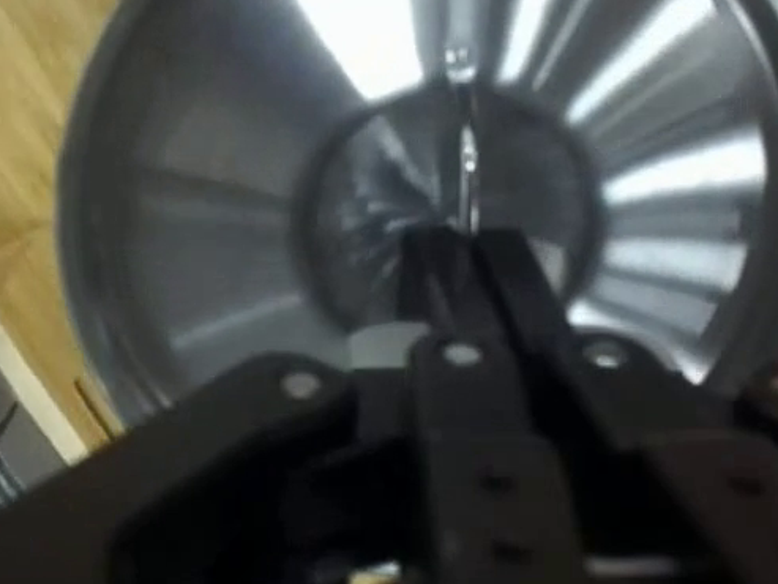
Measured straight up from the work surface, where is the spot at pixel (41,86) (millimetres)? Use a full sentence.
Relative to the work surface, the height of the spot at pixel (41,86) is 0 millimetres.

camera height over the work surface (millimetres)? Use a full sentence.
The lens's height over the work surface is 378 millimetres.

